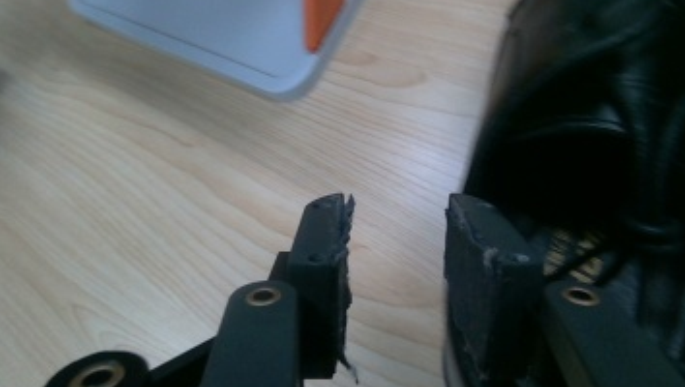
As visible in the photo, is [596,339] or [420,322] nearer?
[596,339]

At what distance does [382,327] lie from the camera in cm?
20.2

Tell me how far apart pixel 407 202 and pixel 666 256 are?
0.110 m

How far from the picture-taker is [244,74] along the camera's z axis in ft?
0.854

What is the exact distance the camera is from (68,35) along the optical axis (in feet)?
1.159

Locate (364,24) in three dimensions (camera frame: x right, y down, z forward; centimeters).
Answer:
(1.3, -10.0, 25.2)

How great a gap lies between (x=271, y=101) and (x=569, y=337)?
0.229 m

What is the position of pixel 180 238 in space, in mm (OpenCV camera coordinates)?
(-98, 28, 259)

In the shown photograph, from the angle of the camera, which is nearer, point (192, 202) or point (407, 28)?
point (407, 28)

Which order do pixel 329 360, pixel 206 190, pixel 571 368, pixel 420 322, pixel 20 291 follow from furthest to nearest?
pixel 20 291, pixel 206 190, pixel 420 322, pixel 329 360, pixel 571 368

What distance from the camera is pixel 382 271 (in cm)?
20.9

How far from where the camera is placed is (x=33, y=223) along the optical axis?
0.311m

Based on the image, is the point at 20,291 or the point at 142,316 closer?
the point at 142,316

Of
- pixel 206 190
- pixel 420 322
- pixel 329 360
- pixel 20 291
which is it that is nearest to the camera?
pixel 329 360

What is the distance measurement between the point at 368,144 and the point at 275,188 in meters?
0.060

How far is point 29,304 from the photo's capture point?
0.958 feet

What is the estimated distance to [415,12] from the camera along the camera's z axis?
0.241 m

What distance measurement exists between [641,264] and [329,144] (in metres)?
0.158

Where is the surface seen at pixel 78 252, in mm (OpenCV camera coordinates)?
(-177, 40, 288)

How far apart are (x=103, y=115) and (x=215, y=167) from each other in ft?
0.376

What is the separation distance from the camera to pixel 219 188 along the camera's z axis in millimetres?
259

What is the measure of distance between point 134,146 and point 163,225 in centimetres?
6.6

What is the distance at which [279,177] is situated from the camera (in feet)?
0.806
